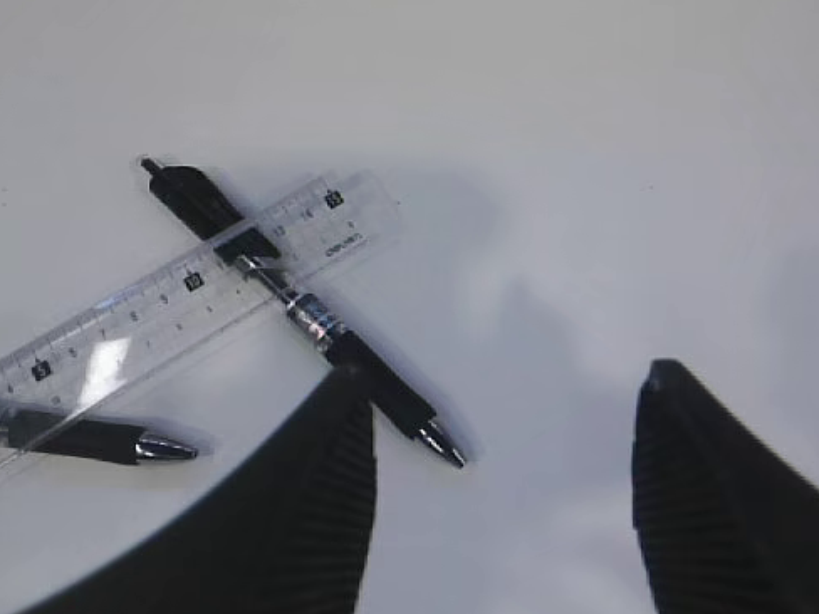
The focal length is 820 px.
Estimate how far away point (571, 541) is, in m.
0.239
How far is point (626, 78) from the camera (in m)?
0.296
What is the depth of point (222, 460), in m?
0.248
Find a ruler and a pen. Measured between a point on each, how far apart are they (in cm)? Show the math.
Ruler: pixel (172, 312), depth ≈ 25.5 cm
Pen: pixel (182, 188), depth ≈ 27.0 cm
Difference across the image ≈ 3.9 cm
Depth difference = 27.0 - 25.5 = 1.5 cm
Total distance = √(difference across the image² + depth difference²) = √(3.9² + 1.5²) = 4.2 cm
